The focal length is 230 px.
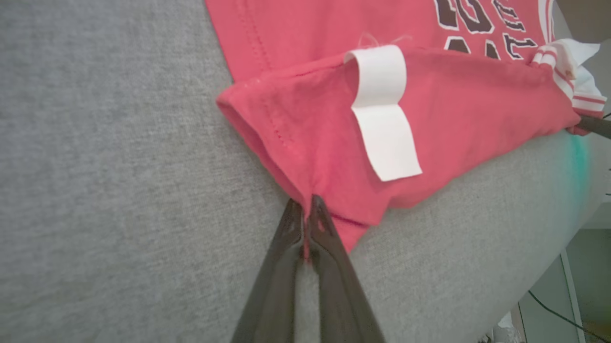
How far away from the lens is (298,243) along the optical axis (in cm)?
7.8

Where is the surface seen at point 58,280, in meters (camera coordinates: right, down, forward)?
(-0.073, 0.029, 0.065)

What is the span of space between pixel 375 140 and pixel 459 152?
61 mm

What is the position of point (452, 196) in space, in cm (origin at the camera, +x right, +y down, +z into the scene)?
(9.1, 0.9, 14.2)

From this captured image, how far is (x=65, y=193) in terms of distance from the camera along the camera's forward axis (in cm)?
6.7

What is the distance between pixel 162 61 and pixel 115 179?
0.144 ft

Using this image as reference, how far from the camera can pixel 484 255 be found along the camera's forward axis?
0.524 ft

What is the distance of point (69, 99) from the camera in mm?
69

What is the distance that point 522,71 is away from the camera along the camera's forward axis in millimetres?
170

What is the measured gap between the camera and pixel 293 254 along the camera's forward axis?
0.075 m

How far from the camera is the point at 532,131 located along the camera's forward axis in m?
0.171

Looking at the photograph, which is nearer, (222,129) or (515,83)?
(222,129)

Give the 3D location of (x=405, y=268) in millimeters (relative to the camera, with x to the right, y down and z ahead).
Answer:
(54, 47, 124)

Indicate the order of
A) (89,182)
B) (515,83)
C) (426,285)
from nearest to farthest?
(89,182) < (426,285) < (515,83)

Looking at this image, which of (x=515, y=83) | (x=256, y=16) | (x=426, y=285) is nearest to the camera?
(x=256, y=16)

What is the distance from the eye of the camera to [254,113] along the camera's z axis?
3.33 inches

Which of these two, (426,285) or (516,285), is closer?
(426,285)

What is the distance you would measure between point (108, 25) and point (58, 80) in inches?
0.98

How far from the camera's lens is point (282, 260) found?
0.072 m

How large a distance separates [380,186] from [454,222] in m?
0.075

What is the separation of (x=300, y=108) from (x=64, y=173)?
0.080 metres

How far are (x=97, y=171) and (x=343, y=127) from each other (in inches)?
3.50

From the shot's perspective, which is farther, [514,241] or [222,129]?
[514,241]
